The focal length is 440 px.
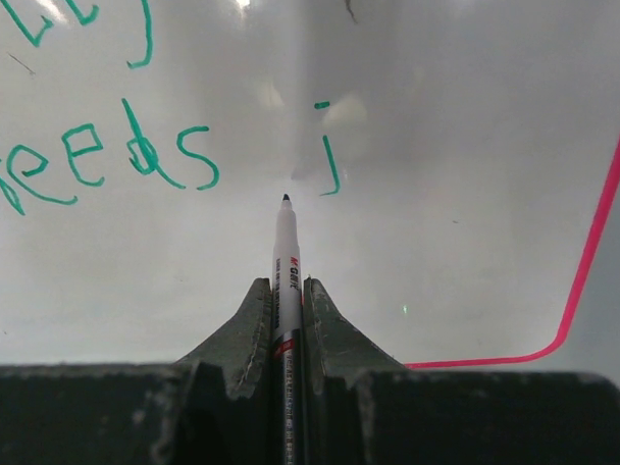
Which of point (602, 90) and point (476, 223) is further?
point (476, 223)

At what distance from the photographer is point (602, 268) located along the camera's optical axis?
9.06 inches

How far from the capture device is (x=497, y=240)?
0.221 metres

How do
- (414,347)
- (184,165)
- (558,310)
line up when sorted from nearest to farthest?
(184,165) → (558,310) → (414,347)

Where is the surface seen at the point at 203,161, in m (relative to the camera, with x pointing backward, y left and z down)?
(-0.198, 0.049, -0.032)

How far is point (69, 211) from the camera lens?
0.720ft

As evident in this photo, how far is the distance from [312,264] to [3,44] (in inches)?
6.58

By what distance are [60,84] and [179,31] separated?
0.058 meters

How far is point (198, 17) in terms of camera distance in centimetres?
15.9

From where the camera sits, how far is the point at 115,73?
173mm

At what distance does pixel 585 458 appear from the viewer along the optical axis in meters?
0.031

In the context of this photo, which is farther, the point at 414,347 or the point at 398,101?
the point at 414,347

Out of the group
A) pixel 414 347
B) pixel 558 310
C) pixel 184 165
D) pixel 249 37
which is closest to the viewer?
pixel 249 37

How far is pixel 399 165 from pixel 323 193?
0.120 ft

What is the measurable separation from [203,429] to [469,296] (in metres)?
0.237

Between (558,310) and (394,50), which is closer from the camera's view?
(394,50)

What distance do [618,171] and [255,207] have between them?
162 millimetres

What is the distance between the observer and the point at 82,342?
29.0 centimetres

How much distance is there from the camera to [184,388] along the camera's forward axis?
33 millimetres

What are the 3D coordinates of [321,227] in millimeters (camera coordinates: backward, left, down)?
(-220, -6, -2)

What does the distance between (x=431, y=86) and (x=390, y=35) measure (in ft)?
0.086

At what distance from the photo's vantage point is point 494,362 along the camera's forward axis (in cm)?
28.5

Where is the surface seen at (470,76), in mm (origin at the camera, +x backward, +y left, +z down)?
(-170, -61, -59)
